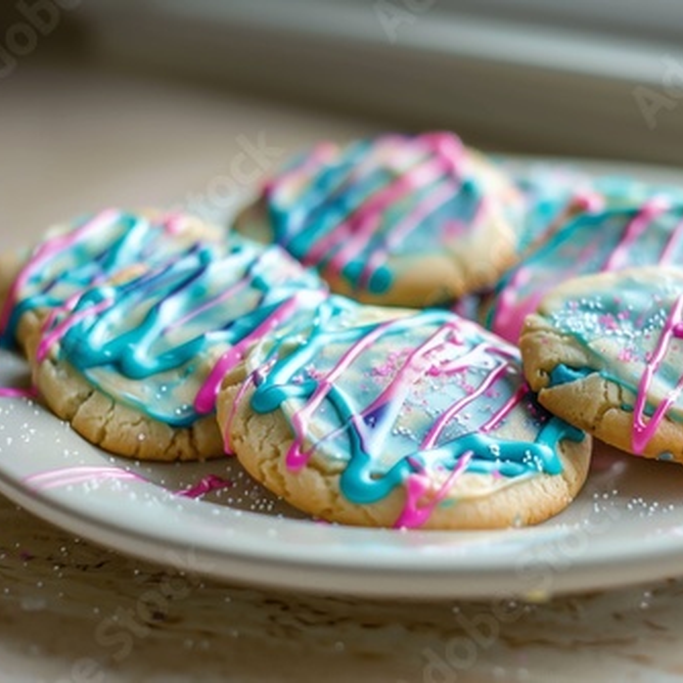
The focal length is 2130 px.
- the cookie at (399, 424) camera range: 41 cm.
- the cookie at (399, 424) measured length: 7 cm.
